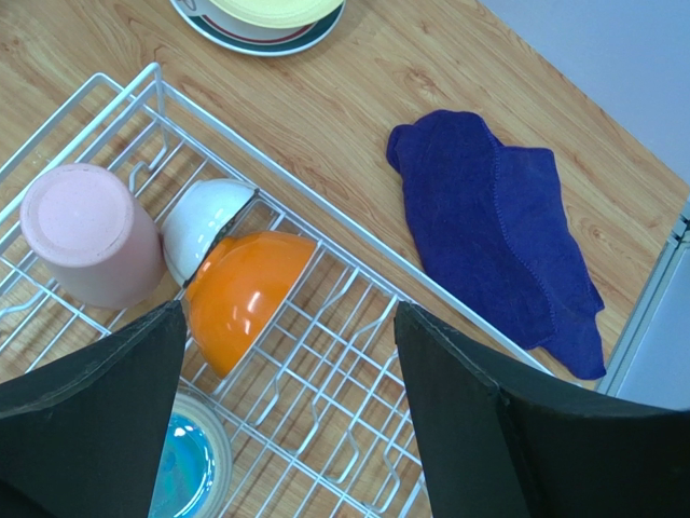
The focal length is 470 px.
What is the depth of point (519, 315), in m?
0.47
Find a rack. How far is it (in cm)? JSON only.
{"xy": [309, 401], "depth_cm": 43.1}
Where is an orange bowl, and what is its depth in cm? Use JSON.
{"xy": [249, 272], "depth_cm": 29.5}
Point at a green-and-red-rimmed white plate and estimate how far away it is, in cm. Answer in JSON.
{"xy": [246, 38], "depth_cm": 48.3}
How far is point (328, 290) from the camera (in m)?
0.46
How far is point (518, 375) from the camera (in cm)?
8.6
